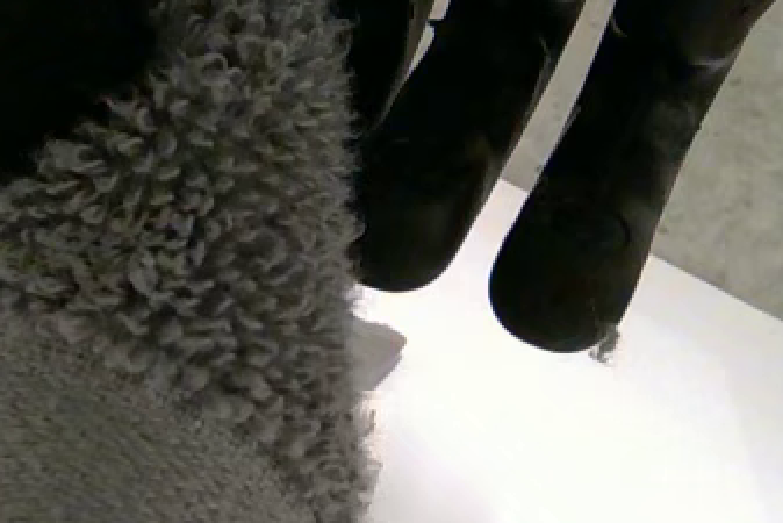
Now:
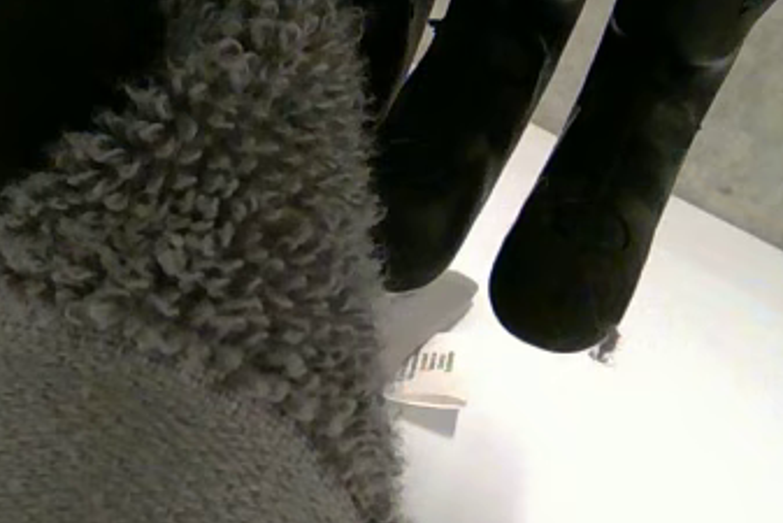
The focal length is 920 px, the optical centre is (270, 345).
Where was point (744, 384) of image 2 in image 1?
[674, 424]
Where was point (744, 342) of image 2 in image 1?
[676, 382]
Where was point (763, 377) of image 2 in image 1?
[692, 417]
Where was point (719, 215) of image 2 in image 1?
[656, 253]
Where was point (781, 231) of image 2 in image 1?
[716, 269]
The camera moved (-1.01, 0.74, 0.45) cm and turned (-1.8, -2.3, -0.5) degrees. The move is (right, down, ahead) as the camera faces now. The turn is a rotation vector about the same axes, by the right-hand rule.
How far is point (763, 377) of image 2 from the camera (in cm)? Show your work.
Same point in image 1: (692, 417)
Lens distortion: small
Corrected for the turn = (692, 417) rotated by (1.8, 2.3, 0.5) degrees = (736, 393)
Disparity in x = 736 − 763 = -27 px
Pixels from centre = 736 − 270 = 466 px
Depth = (focal length × move right − pixels from centre × move ahead) / disparity = (920 × (-1.01) − 466 × 0.45) / (-27) = (-929.2 − 209.7) / (-27) = -1138.9 / (-27) = 42.2 cm
